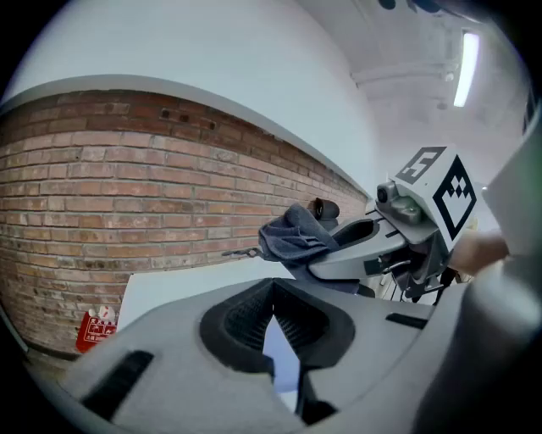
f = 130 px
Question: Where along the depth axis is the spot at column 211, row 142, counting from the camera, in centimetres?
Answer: Somewhere near 46.7 centimetres.

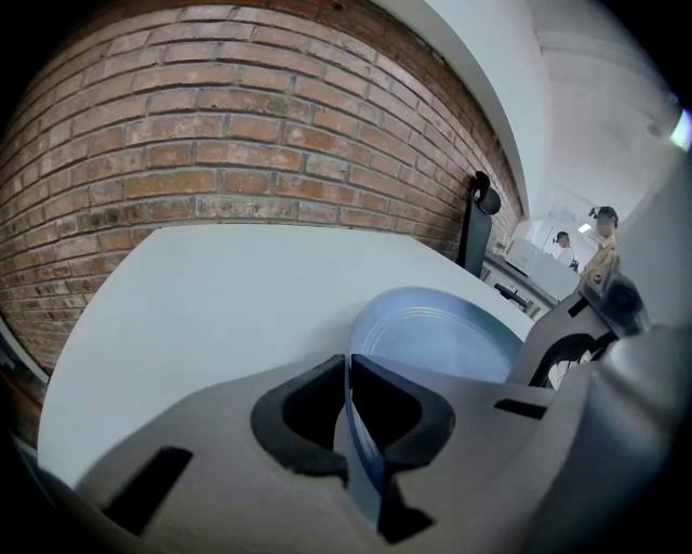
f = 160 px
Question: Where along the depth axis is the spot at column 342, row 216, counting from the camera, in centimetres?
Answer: Somewhere near 46.6 centimetres.

